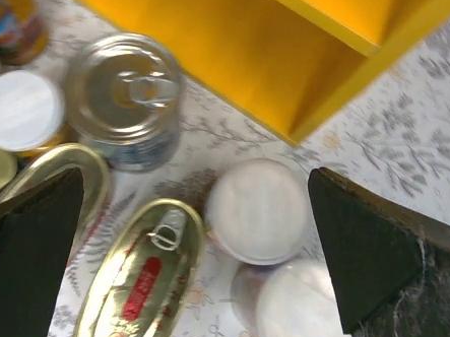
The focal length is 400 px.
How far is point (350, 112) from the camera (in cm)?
40.2
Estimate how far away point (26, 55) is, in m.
0.383
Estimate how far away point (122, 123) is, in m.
0.273
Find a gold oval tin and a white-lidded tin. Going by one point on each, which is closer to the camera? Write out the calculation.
Gold oval tin: pixel (136, 291), depth ≈ 30.7 cm
White-lidded tin: pixel (256, 210), depth ≈ 24.9 cm
Depths: 24.9 < 30.7
Answer: white-lidded tin
